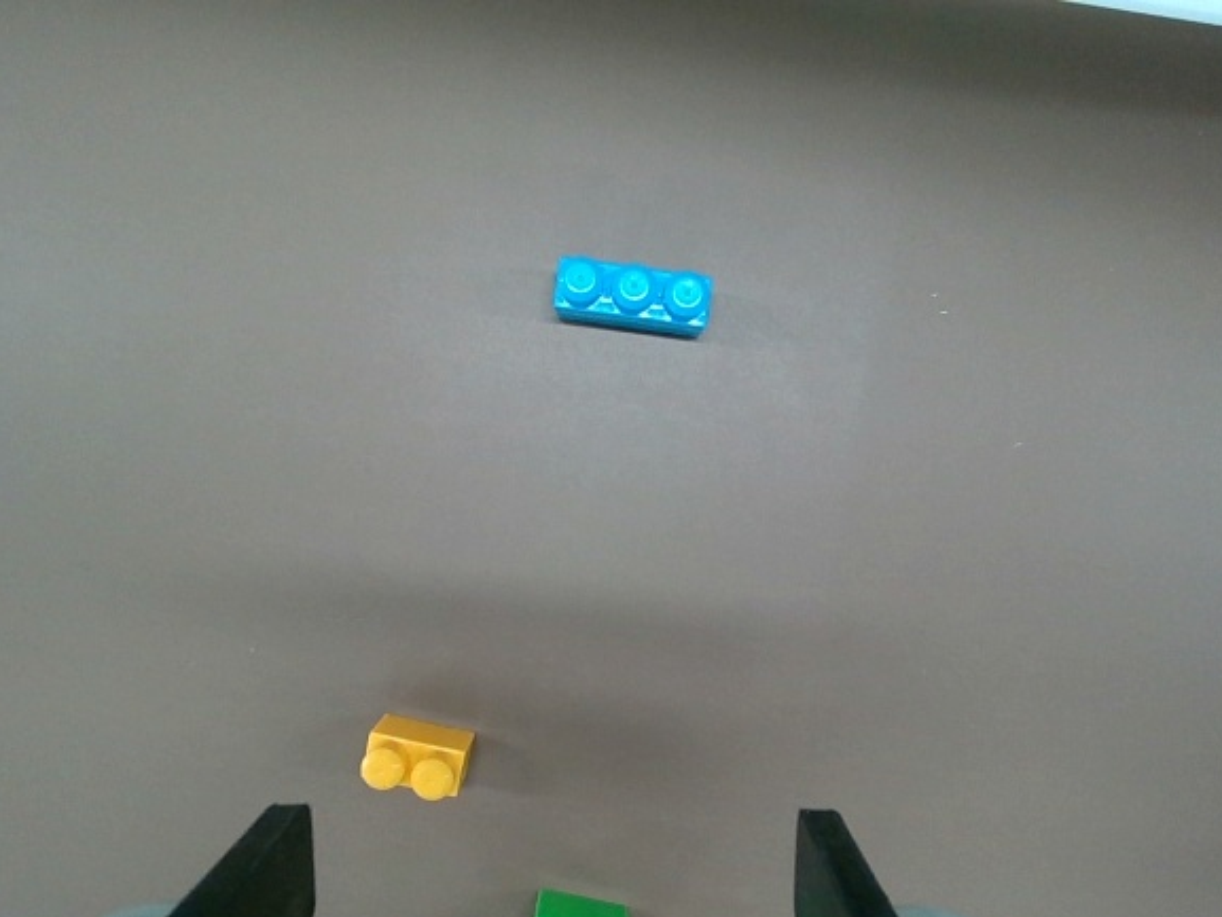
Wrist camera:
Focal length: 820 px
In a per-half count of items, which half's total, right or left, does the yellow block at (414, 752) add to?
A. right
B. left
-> B. left
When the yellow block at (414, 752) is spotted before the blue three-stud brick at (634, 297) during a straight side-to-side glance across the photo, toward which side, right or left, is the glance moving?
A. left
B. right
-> B. right
